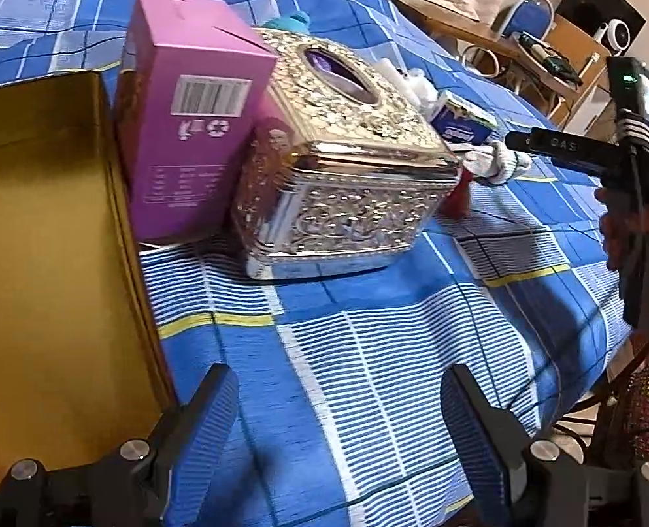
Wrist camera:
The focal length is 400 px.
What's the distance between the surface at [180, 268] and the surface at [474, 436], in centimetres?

18.5 centimetres.

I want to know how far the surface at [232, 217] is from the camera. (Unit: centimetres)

23.0 centimetres.

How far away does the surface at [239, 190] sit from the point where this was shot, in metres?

0.217 metres.

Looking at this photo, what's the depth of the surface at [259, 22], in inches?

22.8 inches.

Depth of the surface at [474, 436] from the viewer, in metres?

0.086 metres.

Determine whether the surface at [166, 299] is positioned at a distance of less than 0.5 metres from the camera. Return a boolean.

True

